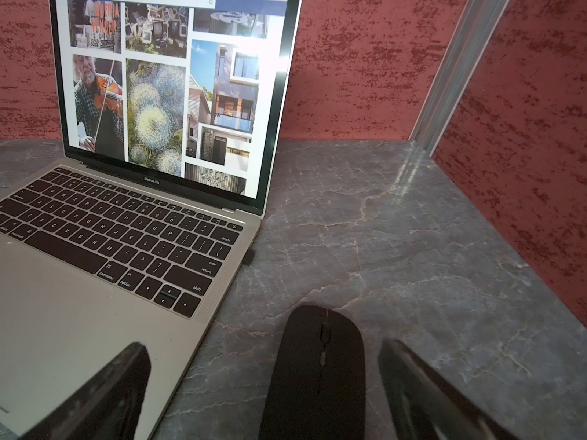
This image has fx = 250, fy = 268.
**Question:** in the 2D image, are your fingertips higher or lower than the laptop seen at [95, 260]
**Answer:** lower

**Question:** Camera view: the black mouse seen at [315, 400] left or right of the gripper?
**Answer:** right

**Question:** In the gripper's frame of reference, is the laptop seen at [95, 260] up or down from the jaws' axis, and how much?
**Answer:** 0.051 metres down

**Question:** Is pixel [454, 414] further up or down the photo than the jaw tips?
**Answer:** down

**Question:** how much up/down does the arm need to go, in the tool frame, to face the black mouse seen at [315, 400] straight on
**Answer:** 0.073 metres down

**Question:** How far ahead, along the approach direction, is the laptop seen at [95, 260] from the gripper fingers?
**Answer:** ~0.125 metres

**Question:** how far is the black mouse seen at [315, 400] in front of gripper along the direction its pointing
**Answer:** ~0.025 metres

